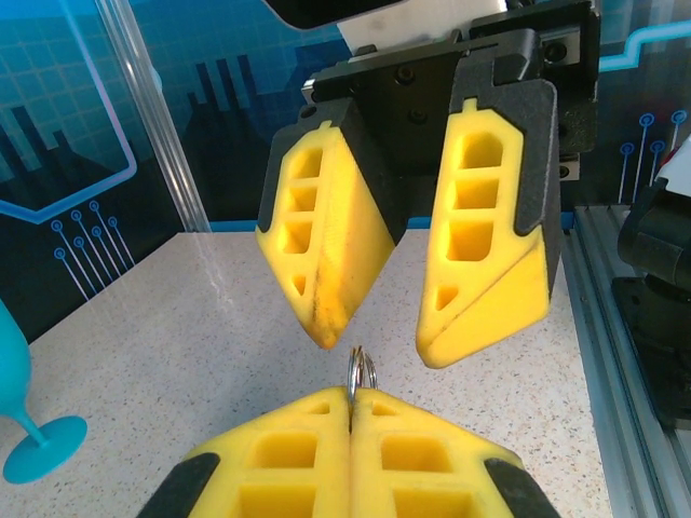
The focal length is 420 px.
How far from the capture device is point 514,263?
0.299 feet

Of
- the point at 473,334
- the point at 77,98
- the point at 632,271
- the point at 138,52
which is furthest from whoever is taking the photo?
the point at 138,52

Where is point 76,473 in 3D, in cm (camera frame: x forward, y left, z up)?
(38.5, 24.9, -19.9)

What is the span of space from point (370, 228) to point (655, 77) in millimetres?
602

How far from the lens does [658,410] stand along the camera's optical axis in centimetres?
32.9

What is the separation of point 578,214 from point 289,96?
499 mm

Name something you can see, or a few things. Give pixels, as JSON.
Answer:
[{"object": "keyring", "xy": [362, 370]}]

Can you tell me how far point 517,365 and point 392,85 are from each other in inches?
13.58

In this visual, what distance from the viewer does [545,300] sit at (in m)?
0.102

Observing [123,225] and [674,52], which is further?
[123,225]

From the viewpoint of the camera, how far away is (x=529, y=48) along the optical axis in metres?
0.107

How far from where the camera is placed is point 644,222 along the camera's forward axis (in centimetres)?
33.4

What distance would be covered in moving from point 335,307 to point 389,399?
0.041 m

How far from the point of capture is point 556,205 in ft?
0.330

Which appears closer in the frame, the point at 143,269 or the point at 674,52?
the point at 674,52

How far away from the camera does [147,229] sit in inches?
31.57

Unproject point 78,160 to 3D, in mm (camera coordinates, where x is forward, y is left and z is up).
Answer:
(674, 433, 159)

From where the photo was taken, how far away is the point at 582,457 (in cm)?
31.2
